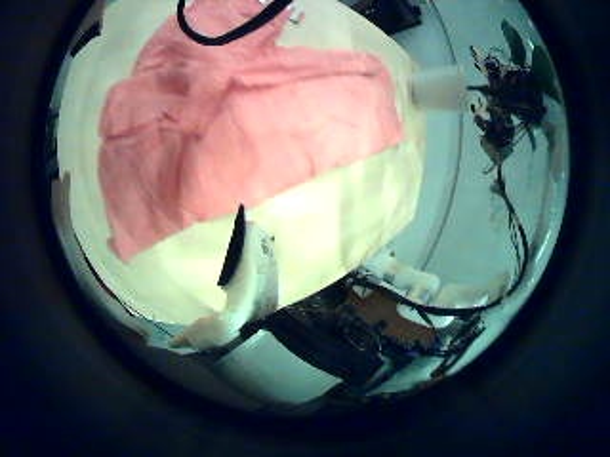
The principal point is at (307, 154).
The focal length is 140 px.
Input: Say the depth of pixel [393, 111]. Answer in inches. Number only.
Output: 14.6
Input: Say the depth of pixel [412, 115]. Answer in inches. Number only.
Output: 17.8
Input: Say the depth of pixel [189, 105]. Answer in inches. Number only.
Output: 4.9
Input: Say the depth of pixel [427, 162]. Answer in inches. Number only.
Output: 34.5
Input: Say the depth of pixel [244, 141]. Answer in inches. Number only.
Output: 6.2
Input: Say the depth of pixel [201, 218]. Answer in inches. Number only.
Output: 5.6
